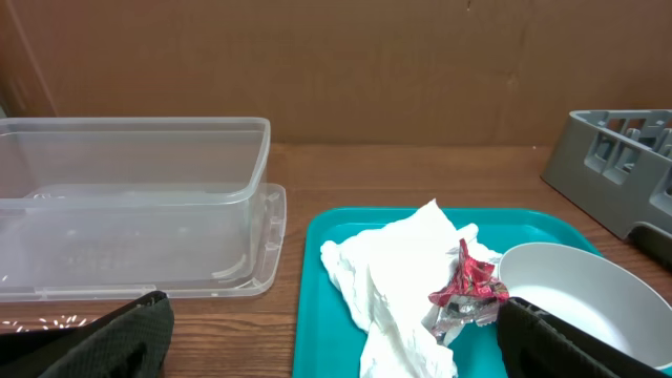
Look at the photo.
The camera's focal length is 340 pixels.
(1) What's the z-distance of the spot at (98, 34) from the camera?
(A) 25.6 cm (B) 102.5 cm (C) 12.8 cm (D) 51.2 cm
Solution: D
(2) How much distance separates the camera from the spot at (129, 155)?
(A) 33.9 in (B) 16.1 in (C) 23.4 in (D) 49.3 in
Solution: B
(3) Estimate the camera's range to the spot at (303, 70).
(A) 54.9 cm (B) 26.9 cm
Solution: A
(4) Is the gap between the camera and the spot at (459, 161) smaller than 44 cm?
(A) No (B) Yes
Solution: A
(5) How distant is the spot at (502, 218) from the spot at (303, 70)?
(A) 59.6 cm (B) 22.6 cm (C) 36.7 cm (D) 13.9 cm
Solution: C
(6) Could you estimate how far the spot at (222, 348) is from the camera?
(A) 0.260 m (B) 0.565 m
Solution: A
